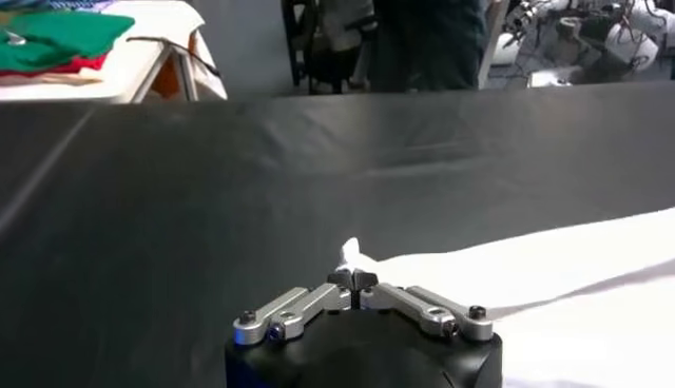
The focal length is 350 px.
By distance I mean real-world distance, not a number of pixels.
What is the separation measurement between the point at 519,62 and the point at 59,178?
10.162ft

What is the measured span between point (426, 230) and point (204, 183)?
241mm

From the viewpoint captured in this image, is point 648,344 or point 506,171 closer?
point 648,344

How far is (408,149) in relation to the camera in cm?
43.9

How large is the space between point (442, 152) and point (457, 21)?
31.23 inches

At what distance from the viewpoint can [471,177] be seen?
403mm

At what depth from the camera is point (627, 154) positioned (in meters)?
0.449

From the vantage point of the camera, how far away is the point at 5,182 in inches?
14.54

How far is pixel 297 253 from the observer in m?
0.314

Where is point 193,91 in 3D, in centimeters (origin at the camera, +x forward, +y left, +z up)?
(108.2, 45.7, 32.7)

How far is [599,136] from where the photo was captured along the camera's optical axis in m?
0.478

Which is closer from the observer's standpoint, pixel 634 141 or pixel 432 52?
pixel 634 141

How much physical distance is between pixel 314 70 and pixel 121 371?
5.358 ft

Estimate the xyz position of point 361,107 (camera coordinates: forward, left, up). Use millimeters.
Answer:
(512, -33, 130)

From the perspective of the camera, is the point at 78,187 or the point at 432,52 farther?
the point at 432,52

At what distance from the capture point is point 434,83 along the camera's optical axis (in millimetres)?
1186

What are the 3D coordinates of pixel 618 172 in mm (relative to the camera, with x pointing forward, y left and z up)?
(422, -344, 28)

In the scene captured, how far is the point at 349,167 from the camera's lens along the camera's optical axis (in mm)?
409

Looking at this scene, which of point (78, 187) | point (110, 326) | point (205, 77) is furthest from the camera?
point (205, 77)

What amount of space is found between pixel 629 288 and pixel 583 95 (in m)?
0.402

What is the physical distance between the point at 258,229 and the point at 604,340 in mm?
301

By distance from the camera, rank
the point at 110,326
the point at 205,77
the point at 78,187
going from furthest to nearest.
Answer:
the point at 205,77, the point at 78,187, the point at 110,326

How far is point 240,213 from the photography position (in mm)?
348
